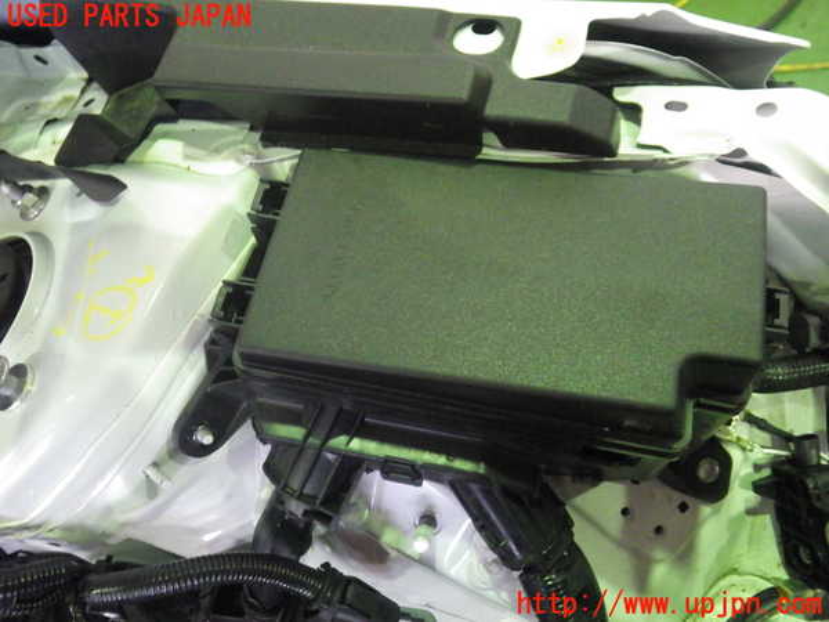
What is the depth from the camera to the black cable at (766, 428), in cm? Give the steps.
Edges: (743, 414), (795, 440)
Physical span parallel to the image plane ~ 3.7 cm
Span in pixels = sqrt((795 - 743)**2 + (440 - 414)**2) = 58 px
Focal length ~ 740 px
Distance from the camera = focal length * physical span / span in pixels = 740 * 3.7 / 58 = 47.2 cm
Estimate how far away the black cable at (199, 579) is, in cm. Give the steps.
Edges: (85, 583), (321, 574)
Physical span parallel to the image plane ~ 15.9 cm
Span in pixels = sqrt((321 - 85)**2 + (583 - 574)**2) = 236 px
Distance from the camera = focal length * physical span / span in pixels = 740 * 15.9 / 236 = 49.9 cm
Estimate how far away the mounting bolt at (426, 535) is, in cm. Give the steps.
Edges: (430, 510), (419, 555)
Physical span parallel to the image plane ~ 3.3 cm
Span in pixels = sqrt((430 - 419)**2 + (555 - 510)**2) = 46 px
Distance from the camera = focal length * physical span / span in pixels = 740 * 3.3 / 46 = 53.1 cm
